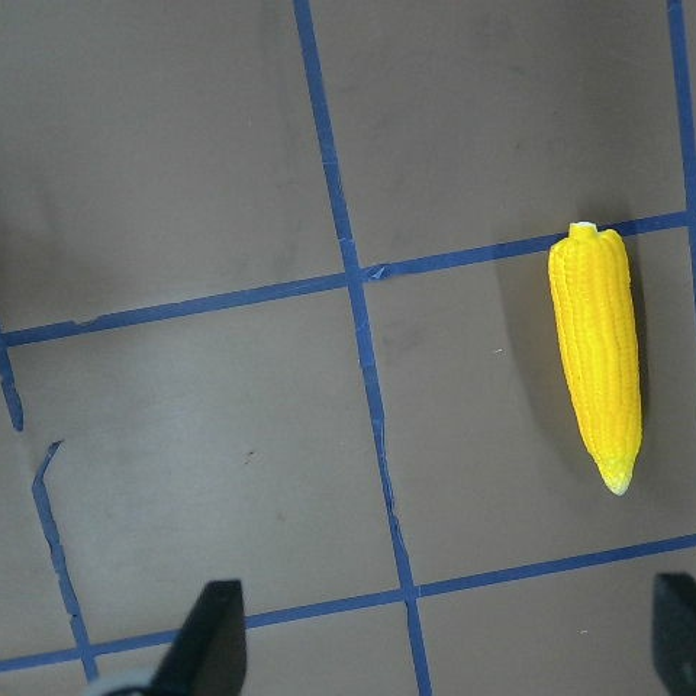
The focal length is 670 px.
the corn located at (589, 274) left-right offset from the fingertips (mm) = right 108
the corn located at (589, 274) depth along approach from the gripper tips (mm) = 273
